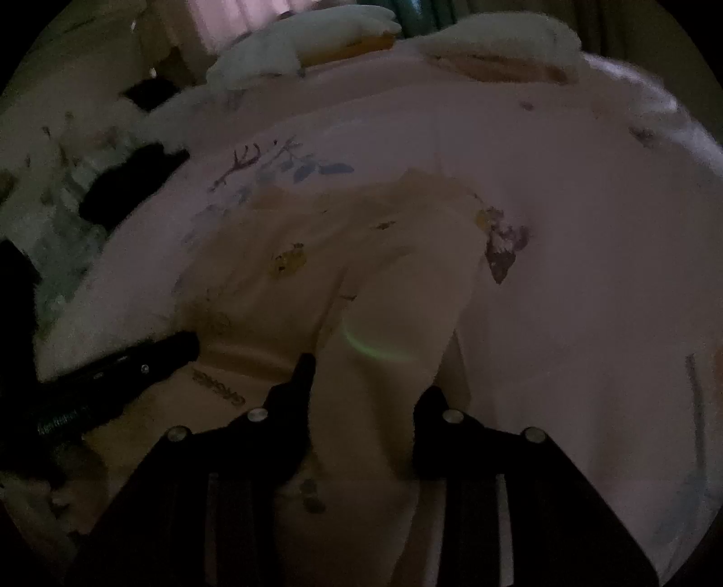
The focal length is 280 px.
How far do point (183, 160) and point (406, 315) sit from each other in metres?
0.815

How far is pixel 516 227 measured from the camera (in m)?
0.142

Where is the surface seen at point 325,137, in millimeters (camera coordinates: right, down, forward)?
(-45, -201, 315)

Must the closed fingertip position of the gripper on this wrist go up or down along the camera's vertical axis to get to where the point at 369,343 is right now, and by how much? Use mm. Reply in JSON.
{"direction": "up", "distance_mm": 20}

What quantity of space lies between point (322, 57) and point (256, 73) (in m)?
0.167

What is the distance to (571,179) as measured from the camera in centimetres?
15.5

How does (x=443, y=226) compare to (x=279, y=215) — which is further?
(x=279, y=215)

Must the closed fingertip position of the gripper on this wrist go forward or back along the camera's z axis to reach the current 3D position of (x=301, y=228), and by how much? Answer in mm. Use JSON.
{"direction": "forward", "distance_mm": 32}

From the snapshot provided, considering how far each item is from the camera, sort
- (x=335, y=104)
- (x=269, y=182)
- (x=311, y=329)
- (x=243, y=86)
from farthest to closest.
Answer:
(x=243, y=86) > (x=335, y=104) > (x=269, y=182) > (x=311, y=329)

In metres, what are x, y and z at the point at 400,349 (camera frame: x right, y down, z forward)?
(0.013, 0.018, 0.090)

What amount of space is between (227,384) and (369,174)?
0.623 ft

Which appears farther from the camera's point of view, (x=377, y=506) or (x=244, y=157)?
(x=244, y=157)

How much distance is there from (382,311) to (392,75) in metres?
0.508

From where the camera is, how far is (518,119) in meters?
0.235

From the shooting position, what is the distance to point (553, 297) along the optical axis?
0.110 metres

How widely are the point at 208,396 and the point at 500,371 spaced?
0.436ft

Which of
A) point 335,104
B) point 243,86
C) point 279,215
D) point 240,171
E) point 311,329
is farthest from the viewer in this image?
point 243,86

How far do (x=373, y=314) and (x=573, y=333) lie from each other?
9.1cm

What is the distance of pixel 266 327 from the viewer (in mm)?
130

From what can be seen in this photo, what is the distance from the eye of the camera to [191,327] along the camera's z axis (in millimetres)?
145

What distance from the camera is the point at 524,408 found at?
0.281 ft

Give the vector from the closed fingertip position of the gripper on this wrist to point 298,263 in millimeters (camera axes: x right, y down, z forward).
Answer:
(-34, -53, 15)

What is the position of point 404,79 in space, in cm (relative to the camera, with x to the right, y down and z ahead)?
(7.9, -38.6, 38.3)

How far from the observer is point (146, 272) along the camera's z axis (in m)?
0.240

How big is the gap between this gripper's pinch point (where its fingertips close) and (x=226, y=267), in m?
0.102

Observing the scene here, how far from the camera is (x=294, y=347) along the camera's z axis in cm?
12.2

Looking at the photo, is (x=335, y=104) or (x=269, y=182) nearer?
(x=269, y=182)
